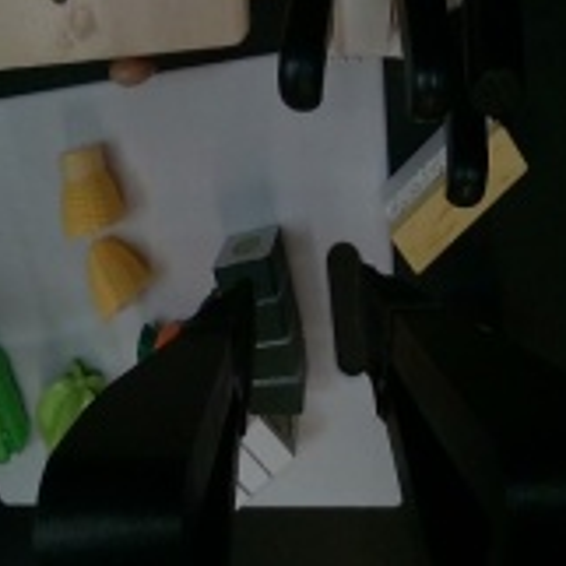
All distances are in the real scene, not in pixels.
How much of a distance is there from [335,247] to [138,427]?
285mm

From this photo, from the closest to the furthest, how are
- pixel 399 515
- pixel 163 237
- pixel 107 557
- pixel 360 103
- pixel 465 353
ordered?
pixel 107 557, pixel 465 353, pixel 360 103, pixel 163 237, pixel 399 515

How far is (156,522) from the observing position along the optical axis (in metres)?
0.073

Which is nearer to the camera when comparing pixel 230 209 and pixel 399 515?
pixel 230 209

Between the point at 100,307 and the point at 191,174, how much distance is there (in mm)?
91

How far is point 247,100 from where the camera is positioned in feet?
1.086

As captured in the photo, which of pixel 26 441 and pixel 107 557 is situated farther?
pixel 26 441

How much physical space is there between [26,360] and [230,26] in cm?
31.6

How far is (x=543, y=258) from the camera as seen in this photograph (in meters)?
0.343

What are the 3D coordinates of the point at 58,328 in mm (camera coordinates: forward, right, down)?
(422, -172, 26)

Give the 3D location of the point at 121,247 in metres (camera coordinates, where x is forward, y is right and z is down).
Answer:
(0.370, -0.109, -0.018)

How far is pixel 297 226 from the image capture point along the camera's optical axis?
359mm

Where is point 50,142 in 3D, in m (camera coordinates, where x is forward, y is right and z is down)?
(0.361, -0.154, -0.070)

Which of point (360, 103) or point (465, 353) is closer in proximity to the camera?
point (465, 353)

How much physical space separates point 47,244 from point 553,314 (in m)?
0.347

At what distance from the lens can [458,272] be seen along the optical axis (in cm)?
35.6

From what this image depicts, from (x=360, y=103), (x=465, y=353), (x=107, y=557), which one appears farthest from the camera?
(x=360, y=103)

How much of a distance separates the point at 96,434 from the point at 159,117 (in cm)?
28.2

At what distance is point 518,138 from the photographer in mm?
317

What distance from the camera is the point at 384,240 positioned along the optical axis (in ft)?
1.165

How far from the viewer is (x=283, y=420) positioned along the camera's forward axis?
1.300ft

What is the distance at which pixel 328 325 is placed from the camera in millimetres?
386

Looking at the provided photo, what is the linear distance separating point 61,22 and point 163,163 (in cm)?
13.5
